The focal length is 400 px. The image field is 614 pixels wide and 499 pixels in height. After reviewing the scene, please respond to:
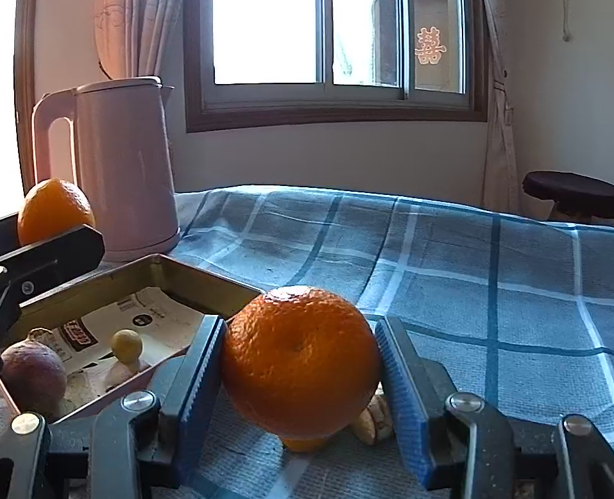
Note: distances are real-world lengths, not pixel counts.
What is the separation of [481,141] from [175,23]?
1.90 metres

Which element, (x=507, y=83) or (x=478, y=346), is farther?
(x=507, y=83)

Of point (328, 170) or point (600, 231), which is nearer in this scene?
point (600, 231)

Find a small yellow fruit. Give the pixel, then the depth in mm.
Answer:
(127, 344), 272 mm

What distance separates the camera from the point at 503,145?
2126 mm

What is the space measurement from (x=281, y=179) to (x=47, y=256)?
1.35m

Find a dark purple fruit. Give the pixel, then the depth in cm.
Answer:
(34, 375), 19.7 cm

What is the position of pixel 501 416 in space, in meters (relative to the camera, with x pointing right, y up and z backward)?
(0.041, -0.036, -0.071)

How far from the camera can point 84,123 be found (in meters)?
0.41

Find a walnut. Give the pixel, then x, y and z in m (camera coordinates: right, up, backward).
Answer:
[375, 418], at (0.038, -0.095, -0.205)

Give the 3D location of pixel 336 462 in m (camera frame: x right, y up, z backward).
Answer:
(0.017, -0.122, -0.202)

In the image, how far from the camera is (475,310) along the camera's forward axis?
1.158 ft

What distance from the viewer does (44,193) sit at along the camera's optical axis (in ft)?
0.44

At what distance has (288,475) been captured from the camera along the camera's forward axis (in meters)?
0.19

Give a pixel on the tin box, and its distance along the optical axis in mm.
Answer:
(198,279), 343 mm

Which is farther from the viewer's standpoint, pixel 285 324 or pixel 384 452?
pixel 384 452

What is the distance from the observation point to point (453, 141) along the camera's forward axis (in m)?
2.01

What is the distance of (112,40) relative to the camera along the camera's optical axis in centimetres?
88.9

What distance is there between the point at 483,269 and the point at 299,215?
0.24 m

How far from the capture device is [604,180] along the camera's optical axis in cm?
184.7

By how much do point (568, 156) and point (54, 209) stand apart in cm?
260.6
